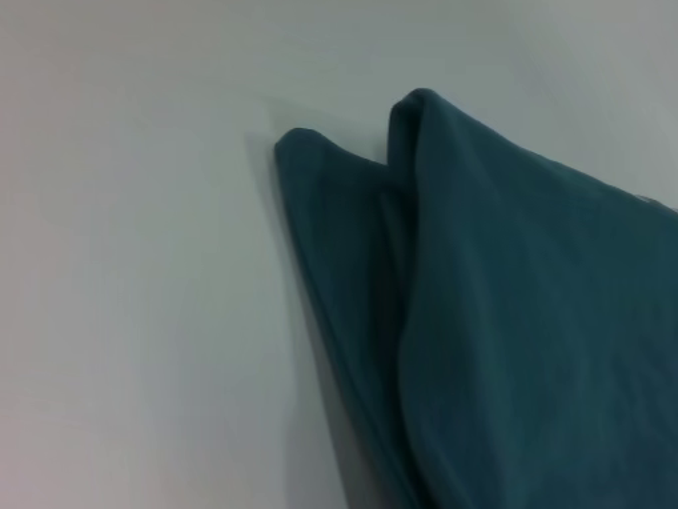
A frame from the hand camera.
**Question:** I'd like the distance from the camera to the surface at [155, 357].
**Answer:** about 235 mm

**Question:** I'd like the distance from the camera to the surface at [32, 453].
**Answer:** about 197 mm

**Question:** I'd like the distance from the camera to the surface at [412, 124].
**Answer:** about 364 mm

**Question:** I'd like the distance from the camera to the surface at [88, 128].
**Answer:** about 294 mm

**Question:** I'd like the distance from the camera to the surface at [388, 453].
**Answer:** about 246 mm

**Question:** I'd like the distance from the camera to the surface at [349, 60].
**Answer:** about 437 mm

